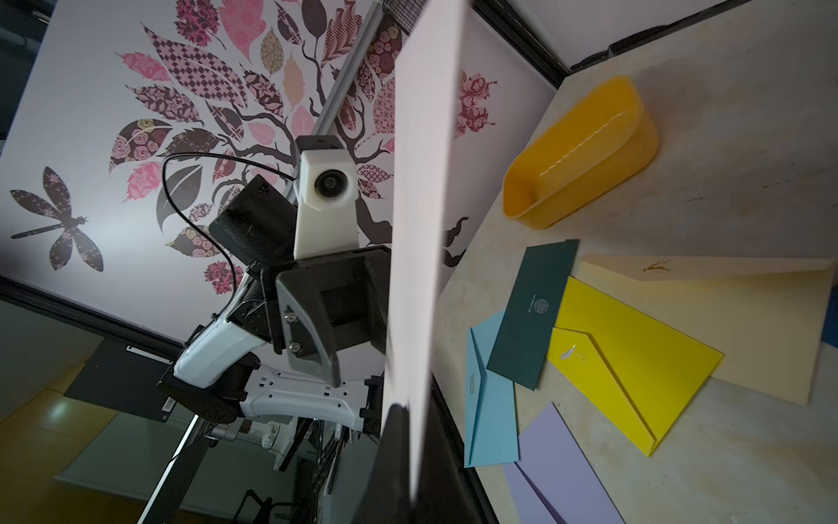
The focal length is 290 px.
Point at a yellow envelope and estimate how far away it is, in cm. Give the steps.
Position in the image: (638, 368)
Opposite edges: (586, 397), (647, 315)
Apparent size = √((647 - 586)² + (397 - 315)²) = 102 px
Real size ≈ 10.9 cm
Distance from the camera = focal length × real size / apparent size = 290 × 10.9 / 102 = 31.0 cm
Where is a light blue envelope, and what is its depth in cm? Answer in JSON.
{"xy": [490, 390], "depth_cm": 47.5}
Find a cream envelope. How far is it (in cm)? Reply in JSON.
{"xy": [749, 306], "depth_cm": 25.9}
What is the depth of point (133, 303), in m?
0.672
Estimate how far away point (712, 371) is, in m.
0.260
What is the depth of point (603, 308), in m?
0.371
